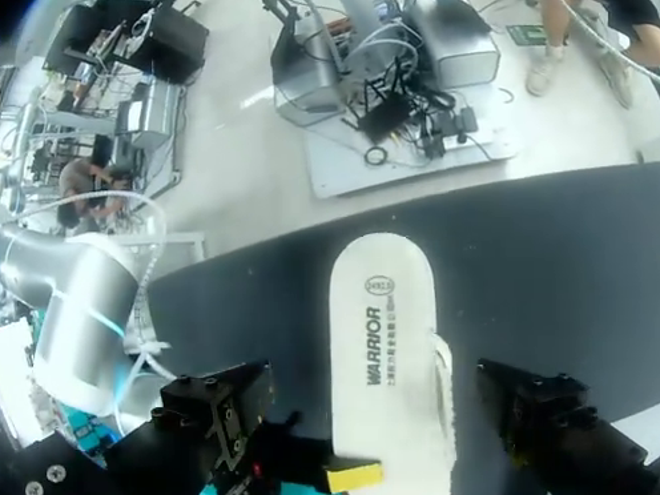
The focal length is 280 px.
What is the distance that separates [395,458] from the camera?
0.150 m

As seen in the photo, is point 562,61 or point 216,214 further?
point 216,214

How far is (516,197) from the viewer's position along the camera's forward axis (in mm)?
263

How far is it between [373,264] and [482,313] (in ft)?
0.654

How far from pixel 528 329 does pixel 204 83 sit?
204.1 centimetres

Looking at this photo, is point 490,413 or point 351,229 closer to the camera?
point 490,413

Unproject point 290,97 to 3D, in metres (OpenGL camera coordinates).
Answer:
(-0.149, 0.512, -0.864)

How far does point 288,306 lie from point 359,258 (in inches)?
9.62

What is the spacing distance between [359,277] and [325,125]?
1037 mm

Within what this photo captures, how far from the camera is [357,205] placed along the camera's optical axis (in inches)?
42.98

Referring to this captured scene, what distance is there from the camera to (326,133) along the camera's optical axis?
1.069m

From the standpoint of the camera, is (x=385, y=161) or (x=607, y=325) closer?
(x=607, y=325)

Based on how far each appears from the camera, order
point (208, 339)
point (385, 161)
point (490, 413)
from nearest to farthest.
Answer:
point (490, 413), point (208, 339), point (385, 161)

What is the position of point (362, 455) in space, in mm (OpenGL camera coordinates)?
(18, -146, -158)

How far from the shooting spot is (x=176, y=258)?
153.8cm

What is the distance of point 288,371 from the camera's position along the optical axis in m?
0.394

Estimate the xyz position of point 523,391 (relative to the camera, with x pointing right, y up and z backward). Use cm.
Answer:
(5.3, -4.0, -5.7)

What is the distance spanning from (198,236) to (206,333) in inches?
44.92

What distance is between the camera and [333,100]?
0.915 m

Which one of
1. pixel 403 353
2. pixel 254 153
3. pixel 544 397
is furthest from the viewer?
pixel 254 153

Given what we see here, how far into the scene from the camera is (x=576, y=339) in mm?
229

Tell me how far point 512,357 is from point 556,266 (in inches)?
4.79

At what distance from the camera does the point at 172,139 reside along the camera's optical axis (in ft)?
4.965
